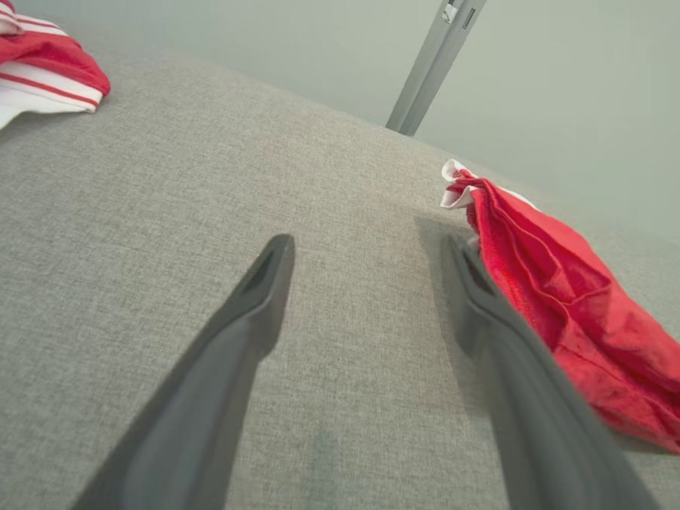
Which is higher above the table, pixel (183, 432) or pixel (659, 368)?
It's pixel (183, 432).
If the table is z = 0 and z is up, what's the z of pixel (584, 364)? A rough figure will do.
Its height is 2 inches.
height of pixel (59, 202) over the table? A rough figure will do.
It's 0 inches up.
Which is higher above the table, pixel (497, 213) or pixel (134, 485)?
Pixel (134, 485) is higher.
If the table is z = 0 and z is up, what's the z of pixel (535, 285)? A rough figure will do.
It's 2 inches up.
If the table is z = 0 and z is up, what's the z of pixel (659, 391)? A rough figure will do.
Its height is 2 inches.
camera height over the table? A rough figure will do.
The camera is at 6 inches.
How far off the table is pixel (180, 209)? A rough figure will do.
It's 0 inches up.
